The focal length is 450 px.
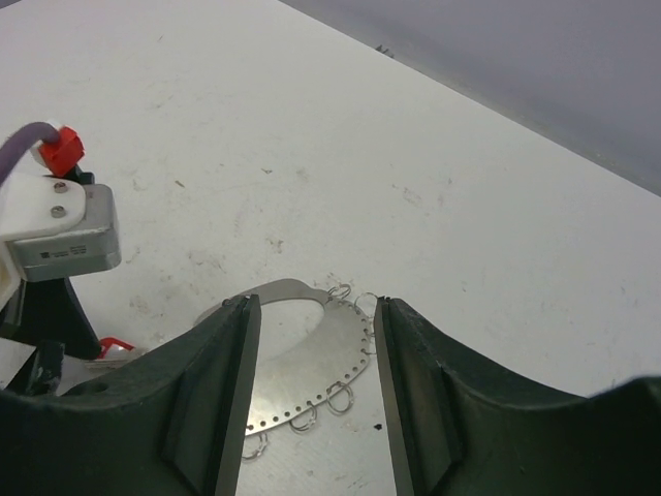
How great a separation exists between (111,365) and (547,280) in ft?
1.359

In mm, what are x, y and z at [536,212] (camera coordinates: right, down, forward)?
(232, -40, 507)

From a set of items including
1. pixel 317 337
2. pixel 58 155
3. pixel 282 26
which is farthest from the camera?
pixel 282 26

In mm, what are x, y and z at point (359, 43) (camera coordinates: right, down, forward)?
(42, -294, 643)

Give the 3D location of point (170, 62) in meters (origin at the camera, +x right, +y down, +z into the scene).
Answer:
(-0.204, -0.237, 0.568)

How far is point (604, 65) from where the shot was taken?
1.733 ft

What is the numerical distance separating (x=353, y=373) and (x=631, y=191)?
0.427 metres

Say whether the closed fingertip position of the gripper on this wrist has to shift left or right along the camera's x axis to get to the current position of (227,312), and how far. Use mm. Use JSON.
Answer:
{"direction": "left", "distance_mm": 25}

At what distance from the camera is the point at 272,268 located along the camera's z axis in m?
0.422

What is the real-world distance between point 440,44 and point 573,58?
0.174m

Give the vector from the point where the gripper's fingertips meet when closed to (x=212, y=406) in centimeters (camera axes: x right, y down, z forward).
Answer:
(-2.0, 1.6, -5.4)

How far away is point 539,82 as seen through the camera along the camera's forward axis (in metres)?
0.586

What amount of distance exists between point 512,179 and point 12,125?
0.566 metres

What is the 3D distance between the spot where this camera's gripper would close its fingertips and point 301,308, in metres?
0.257

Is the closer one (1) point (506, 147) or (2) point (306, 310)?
(2) point (306, 310)

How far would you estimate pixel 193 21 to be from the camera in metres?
0.622

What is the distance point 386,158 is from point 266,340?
0.851ft

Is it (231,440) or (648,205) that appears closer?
(231,440)

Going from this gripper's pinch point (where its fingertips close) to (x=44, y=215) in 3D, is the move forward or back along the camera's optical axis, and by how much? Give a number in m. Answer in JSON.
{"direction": "forward", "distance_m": 0.046}

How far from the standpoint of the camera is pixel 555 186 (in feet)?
1.754

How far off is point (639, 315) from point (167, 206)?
0.484m

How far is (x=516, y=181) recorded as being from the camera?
531 millimetres

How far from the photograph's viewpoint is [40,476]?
43 mm

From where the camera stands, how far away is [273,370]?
1.207ft

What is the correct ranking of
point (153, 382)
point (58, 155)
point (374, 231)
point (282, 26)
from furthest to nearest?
1. point (282, 26)
2. point (374, 231)
3. point (58, 155)
4. point (153, 382)

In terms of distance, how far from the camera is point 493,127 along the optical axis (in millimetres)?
580

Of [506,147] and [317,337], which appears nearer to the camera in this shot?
[317,337]
